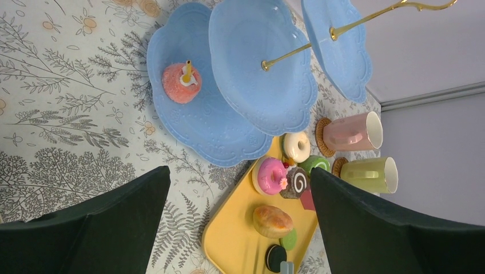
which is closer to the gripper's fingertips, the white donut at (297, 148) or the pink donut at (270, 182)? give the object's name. The pink donut.
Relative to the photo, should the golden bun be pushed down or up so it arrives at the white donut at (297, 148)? Up.
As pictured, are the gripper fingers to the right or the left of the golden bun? Left.
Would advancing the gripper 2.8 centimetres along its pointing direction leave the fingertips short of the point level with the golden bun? Yep.
